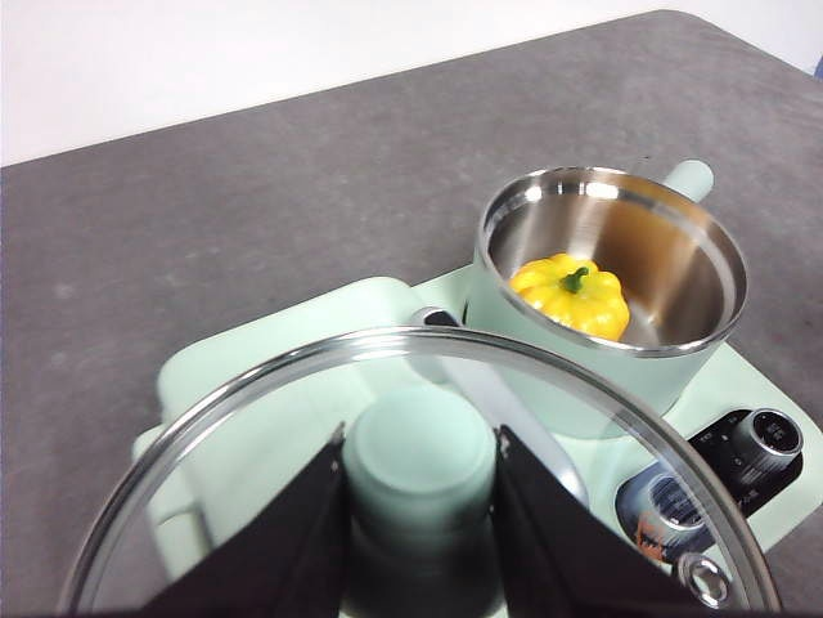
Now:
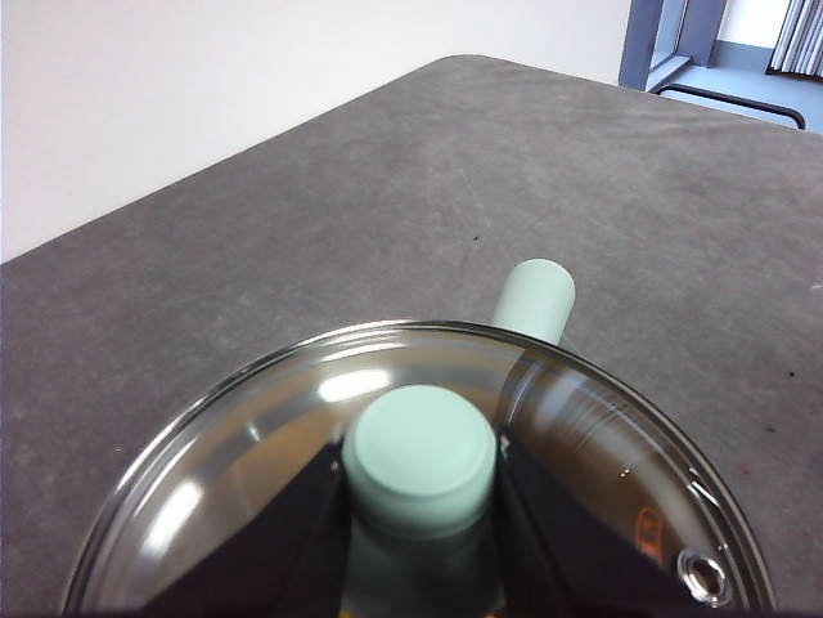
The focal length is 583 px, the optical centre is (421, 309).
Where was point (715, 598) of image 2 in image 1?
moved
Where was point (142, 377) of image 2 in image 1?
[414, 181]
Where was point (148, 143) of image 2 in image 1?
[431, 28]
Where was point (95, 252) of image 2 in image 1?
[383, 97]
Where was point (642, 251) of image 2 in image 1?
[769, 199]
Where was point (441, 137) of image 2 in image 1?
[641, 76]
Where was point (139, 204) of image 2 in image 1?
[411, 71]
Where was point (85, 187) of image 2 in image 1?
[385, 50]
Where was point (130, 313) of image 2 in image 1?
[406, 142]
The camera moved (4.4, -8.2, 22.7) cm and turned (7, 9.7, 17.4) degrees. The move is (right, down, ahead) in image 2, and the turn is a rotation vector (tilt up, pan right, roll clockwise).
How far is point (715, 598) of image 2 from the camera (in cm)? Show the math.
Match in image 1: it moved, so can't triangulate
Depth by eye ≈ 13.1 cm
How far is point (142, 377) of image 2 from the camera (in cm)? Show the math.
Match in image 1: (414, 181)
Lens distortion: small
With the camera's turn undone = (414, 181) rotated by (-7, -9.7, -17.4) degrees = (289, 274)
Parallax in x = 289 − 142 = 147 px
Pixels from centre = 289 − 421 = -132 px
Depth = (focal length × move right − pixels from centre × move ahead) / parallax = (583 × 4.4 − (-132) × 22.7) / 147 = (2565.2 − (-2996.4)) / 147 = 5561.6 / 147 = 37.8 cm
